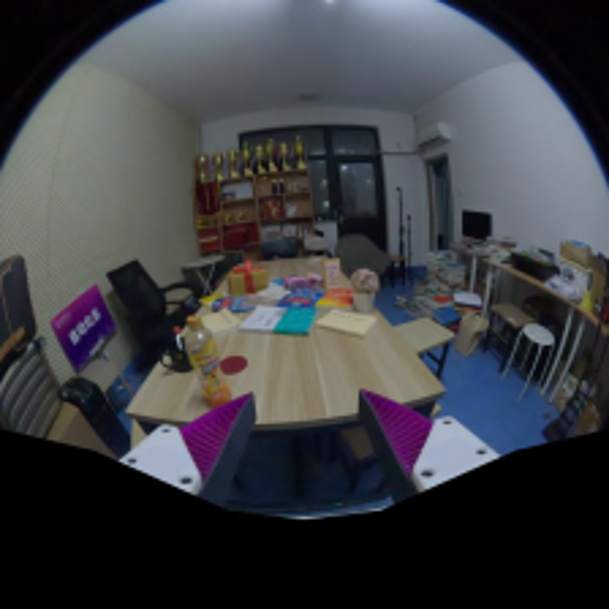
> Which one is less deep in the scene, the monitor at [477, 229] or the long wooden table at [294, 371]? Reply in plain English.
Comparing the monitor at [477, 229] with the long wooden table at [294, 371], the nearer to the camera is the long wooden table.
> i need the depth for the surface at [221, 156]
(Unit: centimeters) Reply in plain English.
The distance from the camera to the surface at [221, 156] is 303.3 cm.
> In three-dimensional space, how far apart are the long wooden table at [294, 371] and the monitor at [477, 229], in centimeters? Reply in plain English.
Measured in 3D, the distance from the long wooden table at [294, 371] to the monitor at [477, 229] is 283.4 cm.
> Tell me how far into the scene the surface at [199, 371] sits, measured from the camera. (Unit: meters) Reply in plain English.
The estimated depth of the surface at [199, 371] from the camera is 0.457 m.
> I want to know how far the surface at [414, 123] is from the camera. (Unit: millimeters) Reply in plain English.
Looking through the camera, the surface at [414, 123] is about 2973 mm away.
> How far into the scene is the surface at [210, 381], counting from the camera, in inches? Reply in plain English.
Measured from the camera, the surface at [210, 381] is 18.5 in away.
